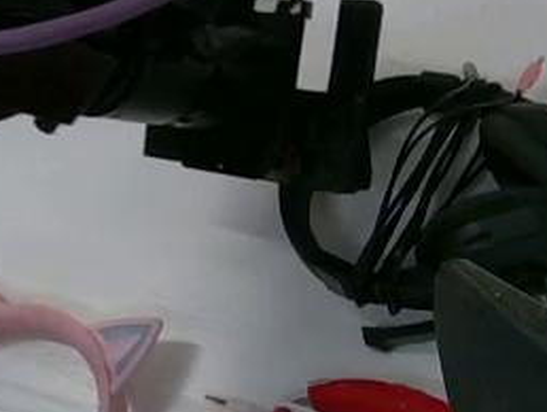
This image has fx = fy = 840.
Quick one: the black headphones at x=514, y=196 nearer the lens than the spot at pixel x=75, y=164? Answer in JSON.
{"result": true}
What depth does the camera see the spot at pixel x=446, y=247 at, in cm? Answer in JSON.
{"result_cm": 44.4}
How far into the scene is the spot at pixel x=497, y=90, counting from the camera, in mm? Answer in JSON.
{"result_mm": 503}
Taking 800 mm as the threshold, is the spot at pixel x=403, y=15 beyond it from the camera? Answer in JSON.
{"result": false}
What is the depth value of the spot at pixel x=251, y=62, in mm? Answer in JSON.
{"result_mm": 388}
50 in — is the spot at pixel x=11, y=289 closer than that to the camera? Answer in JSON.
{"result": true}
